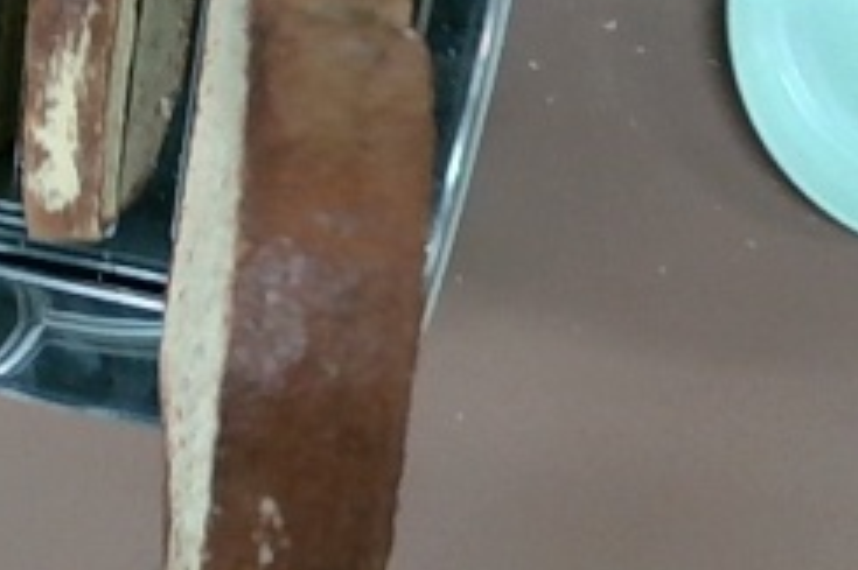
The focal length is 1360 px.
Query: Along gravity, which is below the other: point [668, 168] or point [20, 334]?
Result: point [668, 168]
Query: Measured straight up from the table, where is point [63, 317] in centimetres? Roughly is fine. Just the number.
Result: 18
